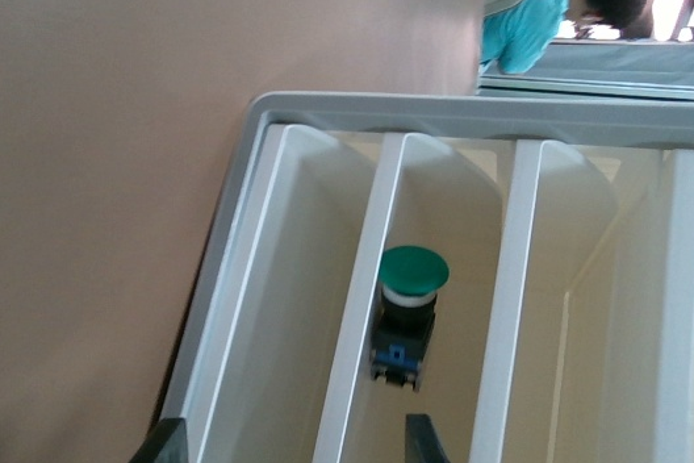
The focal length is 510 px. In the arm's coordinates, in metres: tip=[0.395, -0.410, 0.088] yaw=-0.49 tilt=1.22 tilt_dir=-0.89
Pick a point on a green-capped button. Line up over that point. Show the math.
Green-capped button: at (410, 315)
Going straight down, the gripper lands at: (69, 369)
Gap right in the image: about 0.115 m
Gap up in the image: about -0.025 m (as if seen from straight overhead; perspective puts the point's pixel above the landing spot)
Image right, in the arm's axes = (cos(yaw), sin(yaw)) = (cos(-0.49), sin(-0.49)) = (0.882, -0.471)
Image up, in the arm's axes = (-sin(yaw), cos(yaw)) = (0.471, 0.882)
Move = gap right * image right + gap up * image up = 0.115 * (0.882, -0.471) + (-0.025) * (0.471, 0.882) = (0.090, -0.076) m
Target = tip + move = (0.395, -0.410) + (0.090, -0.076) = (0.485, -0.486) m
Length of the move = sqrt(0.090^2 + (-0.076)^2) = 0.118 m
Lined up before moving (within 0.02 m)? 0.118 >= 0.02, so no
